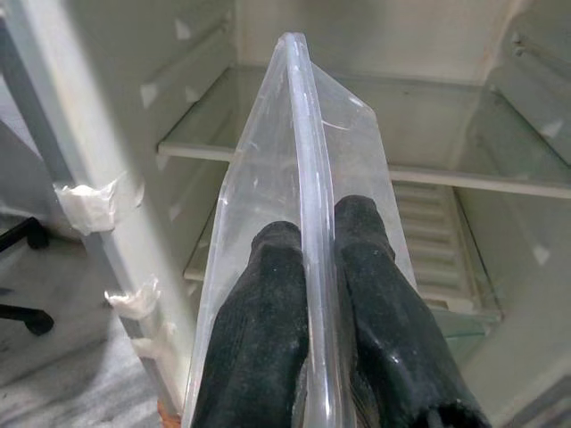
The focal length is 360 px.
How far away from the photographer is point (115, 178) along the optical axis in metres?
0.275

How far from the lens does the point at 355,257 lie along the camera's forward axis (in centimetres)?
7.1

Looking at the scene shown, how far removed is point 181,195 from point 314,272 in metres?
0.349

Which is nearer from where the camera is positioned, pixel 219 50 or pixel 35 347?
pixel 219 50

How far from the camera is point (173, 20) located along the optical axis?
0.328m

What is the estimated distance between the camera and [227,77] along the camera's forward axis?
1.602 ft

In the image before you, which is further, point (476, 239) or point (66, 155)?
point (476, 239)

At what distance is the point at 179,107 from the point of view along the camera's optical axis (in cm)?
36.5

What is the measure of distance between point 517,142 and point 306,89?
404mm

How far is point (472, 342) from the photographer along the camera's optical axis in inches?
17.31

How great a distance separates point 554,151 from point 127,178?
40.0 centimetres

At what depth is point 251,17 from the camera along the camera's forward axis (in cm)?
48.5

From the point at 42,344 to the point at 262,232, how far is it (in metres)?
1.009

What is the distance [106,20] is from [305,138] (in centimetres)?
21.7

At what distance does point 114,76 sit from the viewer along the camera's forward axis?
0.255 meters

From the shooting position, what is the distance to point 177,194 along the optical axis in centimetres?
38.6

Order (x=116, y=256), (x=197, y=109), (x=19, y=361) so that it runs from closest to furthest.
1. (x=116, y=256)
2. (x=197, y=109)
3. (x=19, y=361)

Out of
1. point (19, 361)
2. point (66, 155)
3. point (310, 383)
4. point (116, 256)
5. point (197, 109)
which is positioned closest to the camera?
point (310, 383)

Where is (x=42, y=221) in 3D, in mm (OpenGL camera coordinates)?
(-713, -34, -1046)

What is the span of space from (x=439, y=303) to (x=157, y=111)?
0.358 m

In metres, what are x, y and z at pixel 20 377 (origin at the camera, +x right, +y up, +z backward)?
(-0.593, -0.375, -0.803)

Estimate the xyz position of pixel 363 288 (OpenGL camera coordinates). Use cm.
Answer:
(1.4, -1.4, -6.4)

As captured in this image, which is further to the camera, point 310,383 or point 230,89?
point 230,89
